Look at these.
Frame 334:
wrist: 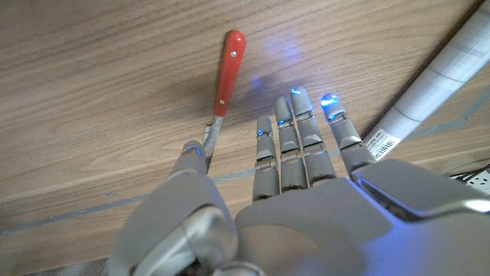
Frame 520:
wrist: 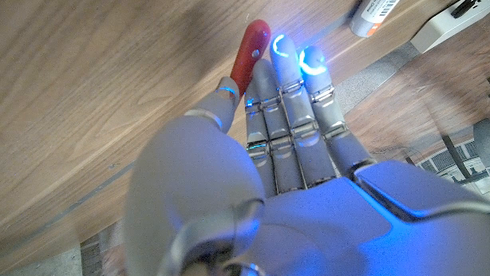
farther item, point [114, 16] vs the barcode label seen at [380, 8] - the barcode label seen at [380, 8]
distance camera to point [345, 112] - 54 cm
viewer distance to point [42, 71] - 13 cm
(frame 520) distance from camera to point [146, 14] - 14 cm
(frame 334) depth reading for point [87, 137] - 22 cm
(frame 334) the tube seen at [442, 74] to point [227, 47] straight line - 23 cm
